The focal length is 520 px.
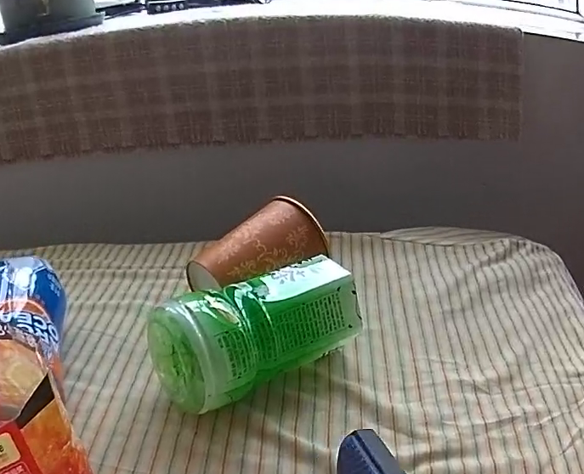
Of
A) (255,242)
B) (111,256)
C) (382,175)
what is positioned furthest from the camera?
(382,175)

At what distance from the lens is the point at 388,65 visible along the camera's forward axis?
1.693 feet

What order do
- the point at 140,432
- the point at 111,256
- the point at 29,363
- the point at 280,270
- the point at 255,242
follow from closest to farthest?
1. the point at 29,363
2. the point at 140,432
3. the point at 280,270
4. the point at 255,242
5. the point at 111,256

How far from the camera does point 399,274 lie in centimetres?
40.8

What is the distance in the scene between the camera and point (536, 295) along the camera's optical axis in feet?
1.28

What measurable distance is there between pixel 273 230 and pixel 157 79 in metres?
0.25

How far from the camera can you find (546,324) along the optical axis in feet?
1.18

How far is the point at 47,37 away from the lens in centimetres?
50.7

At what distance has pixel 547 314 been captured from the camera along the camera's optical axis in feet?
1.21

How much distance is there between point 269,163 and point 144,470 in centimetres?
36.8

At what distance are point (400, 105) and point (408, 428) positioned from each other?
0.36 m

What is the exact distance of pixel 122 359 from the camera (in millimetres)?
325

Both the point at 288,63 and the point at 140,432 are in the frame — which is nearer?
the point at 140,432

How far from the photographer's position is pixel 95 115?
51.6cm

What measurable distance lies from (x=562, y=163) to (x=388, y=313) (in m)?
0.36

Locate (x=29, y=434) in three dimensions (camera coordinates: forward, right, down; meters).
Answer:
(0.171, -0.098, 0.076)

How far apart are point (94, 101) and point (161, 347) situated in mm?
337

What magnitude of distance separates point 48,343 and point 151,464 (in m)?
0.09

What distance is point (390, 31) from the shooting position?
0.50 meters

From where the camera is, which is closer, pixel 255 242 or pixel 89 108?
pixel 255 242

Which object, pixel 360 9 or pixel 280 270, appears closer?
pixel 280 270

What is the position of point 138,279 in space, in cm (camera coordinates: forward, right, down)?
(41.4, -12.5, 3.5)

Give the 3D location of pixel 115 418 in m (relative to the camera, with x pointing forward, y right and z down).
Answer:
(0.278, -0.100, 0.105)
